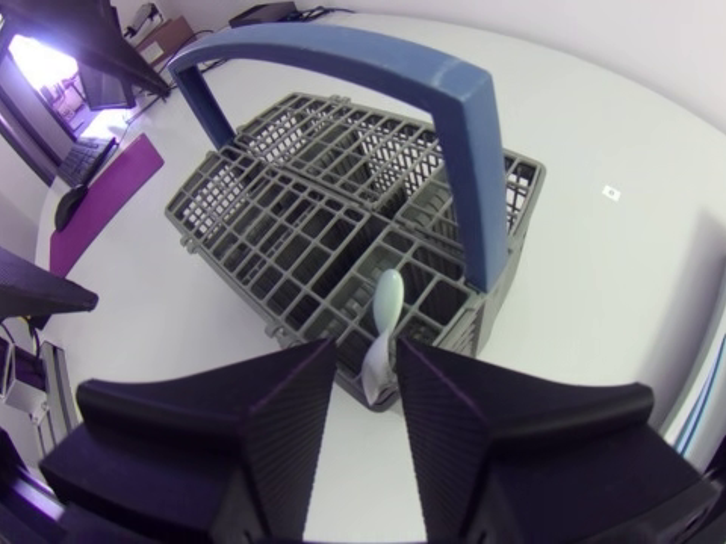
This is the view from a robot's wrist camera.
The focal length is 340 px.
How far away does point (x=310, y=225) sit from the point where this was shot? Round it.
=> 7 inches
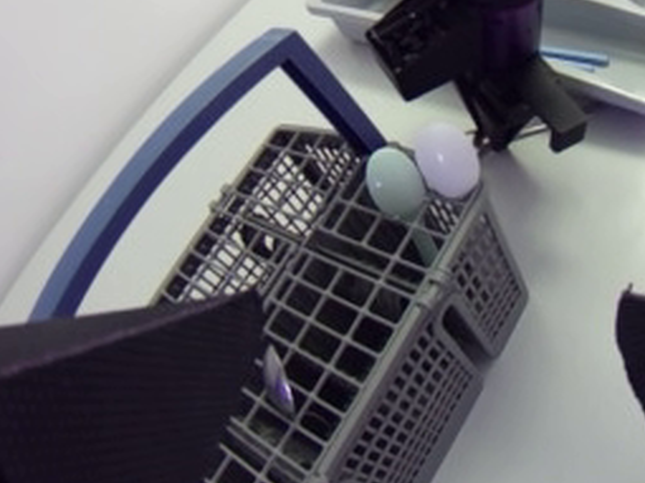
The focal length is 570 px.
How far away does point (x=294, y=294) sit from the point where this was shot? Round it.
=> 11 inches
